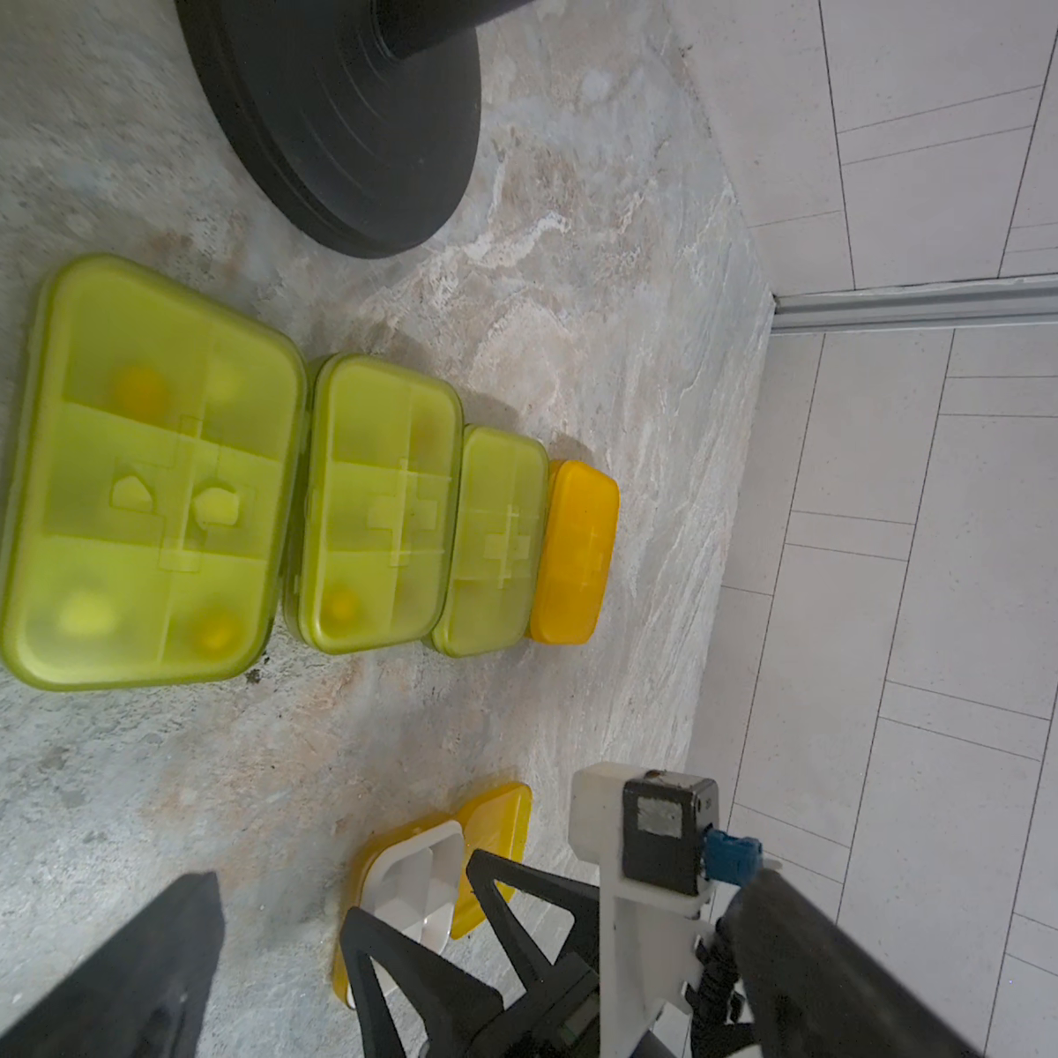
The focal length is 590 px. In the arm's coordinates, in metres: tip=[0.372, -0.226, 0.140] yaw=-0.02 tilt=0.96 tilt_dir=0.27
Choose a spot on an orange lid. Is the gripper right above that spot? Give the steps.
Orange lid: pixel (582, 519)
Going straight down, the gripper lands at: (126, 687)
Error right in the image ≈ 0.225 m
Error up in the image ≈ 0.014 m
Image right, in the arm's axes = (cos(yaw), sin(yaw)) = (cos(-0.02), sin(-0.02)) = (1.000, -0.020)
Image up, in the arm's axes = (-sin(yaw), cos(yaw)) = (0.020, 1.000)
Move = error right × image right + error up × image up = 0.225 × (1.000, -0.020) + 0.014 × (0.020, 1.000) = (0.225, 0.009) m
Target = tip + move = (0.372, -0.226) + (0.225, 0.009) = (0.597, -0.217) m
Distance to move = √(0.225² + 0.009²) = 0.225 m
Lined up (within 0.02 m)? 0.225 ≥ 0.02, so no
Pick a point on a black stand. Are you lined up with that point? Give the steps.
Black stand: pixel (340, 85)
Going straight down, the gripper lands at: (126, 687)
Error right in the image ≈ 0.070 m
Error up in the image ≈ 0.156 m
Image right, in the arm's axes = (cos(yaw), sin(yaw)) = (cos(-0.02), sin(-0.02)) = (1.000, -0.020)
Image up, in the arm's axes = (-sin(yaw), cos(yaw)) = (0.020, 1.000)
Move = error right × image right + error up × image up = 0.070 × (1.000, -0.020) + 0.156 × (0.020, 1.000) = (0.073, 0.155) m
Target = tip + move = (0.372, -0.226) + (0.073, 0.155) = (0.445, -0.071) m
Distance to move = √(0.073² + 0.155²) = 0.171 m
Lined up (within 0.02 m)? 0.171 ≥ 0.02, so no
